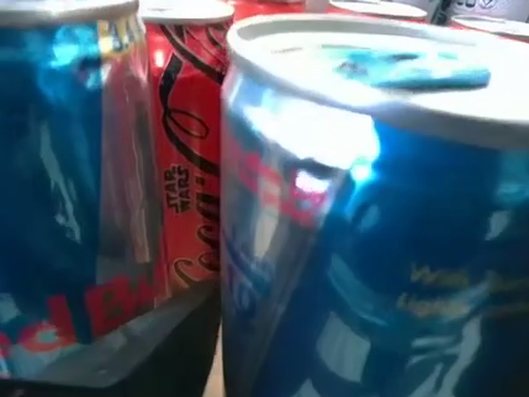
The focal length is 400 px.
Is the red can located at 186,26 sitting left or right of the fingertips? left
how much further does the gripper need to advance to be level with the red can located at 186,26 about 43 mm
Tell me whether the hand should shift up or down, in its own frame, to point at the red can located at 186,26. up
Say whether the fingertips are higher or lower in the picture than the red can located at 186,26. lower
